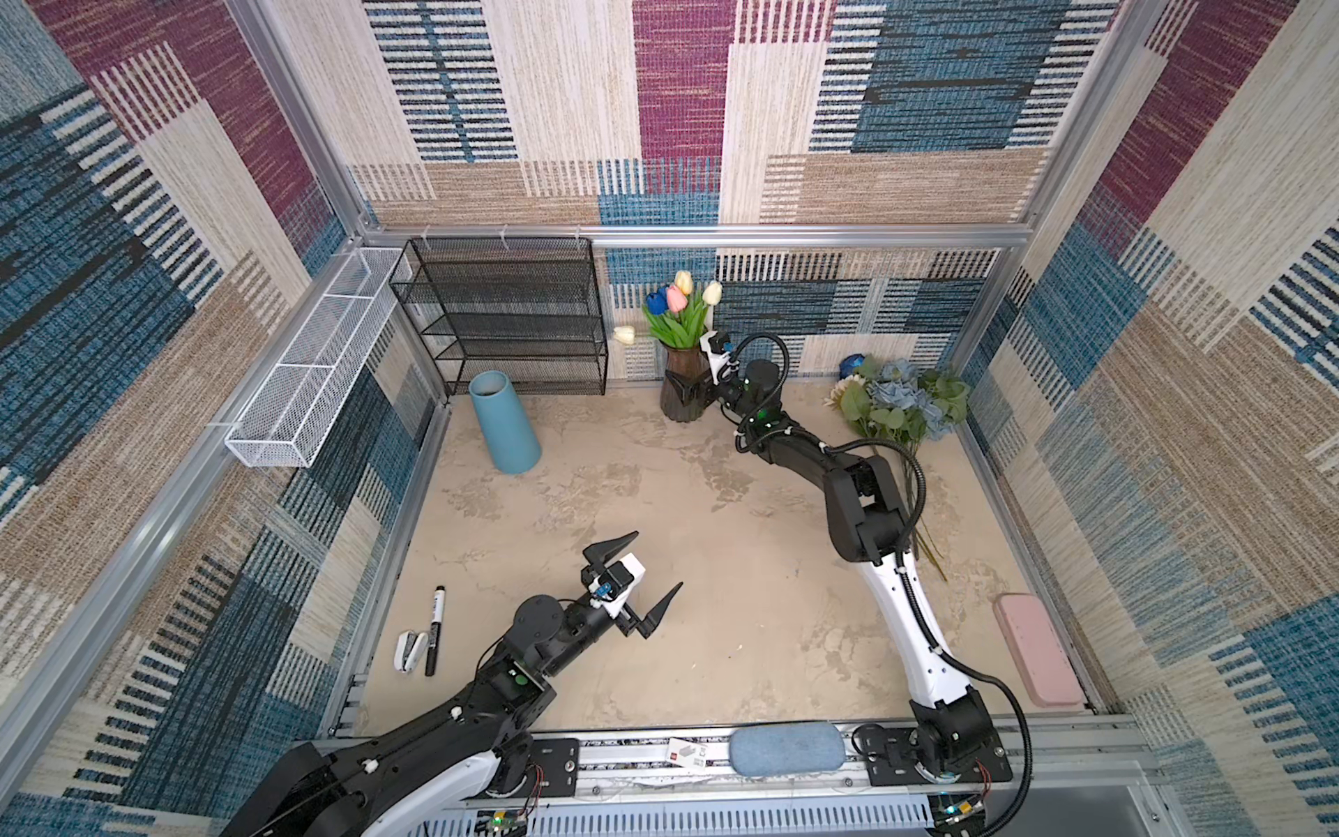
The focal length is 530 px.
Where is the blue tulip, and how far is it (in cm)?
(655, 308), 95.8 cm
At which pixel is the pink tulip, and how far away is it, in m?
(678, 330), 0.994 m
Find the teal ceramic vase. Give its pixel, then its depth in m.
(514, 446), 1.050 m
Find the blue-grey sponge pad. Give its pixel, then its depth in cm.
(764, 748), 73.5 cm
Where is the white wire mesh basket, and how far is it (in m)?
(289, 418), 0.716 m
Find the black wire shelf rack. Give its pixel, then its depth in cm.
(528, 312), 112.1 cm
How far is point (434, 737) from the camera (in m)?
0.523
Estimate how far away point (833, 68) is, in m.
0.784
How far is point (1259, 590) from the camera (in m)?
0.610
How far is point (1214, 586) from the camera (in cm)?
66.1
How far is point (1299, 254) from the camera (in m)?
0.562
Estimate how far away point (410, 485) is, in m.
1.119
